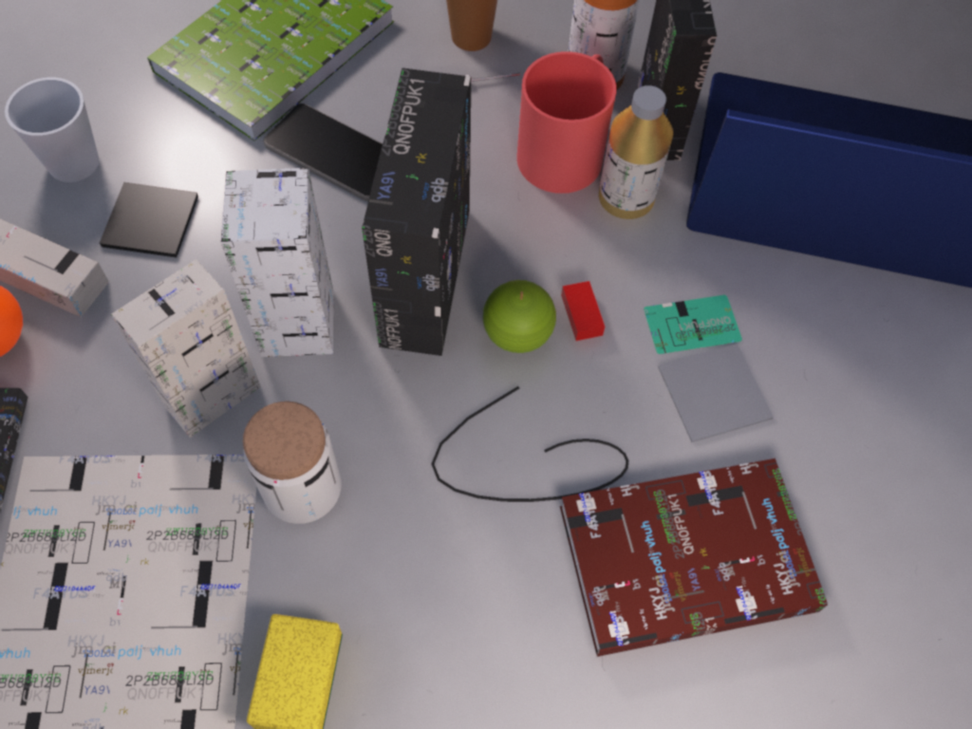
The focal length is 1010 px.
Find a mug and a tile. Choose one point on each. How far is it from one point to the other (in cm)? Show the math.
Mug: at (560, 141), depth ≈ 99.3 cm
Tile: at (149, 219), depth ≈ 102.7 cm
Gap across the image ≈ 42.0 cm
Depth gap = 102.7 - 99.3 = 3.4 cm
Distance = √(gap across the image² + depth gap²) = √(42.0² + 3.4²) = 42.1 cm
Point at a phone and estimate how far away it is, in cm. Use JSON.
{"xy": [327, 149], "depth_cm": 107.3}
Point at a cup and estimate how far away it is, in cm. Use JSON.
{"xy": [51, 112], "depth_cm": 103.9}
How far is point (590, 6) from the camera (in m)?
1.024
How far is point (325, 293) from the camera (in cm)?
91.8
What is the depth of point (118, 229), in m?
1.020
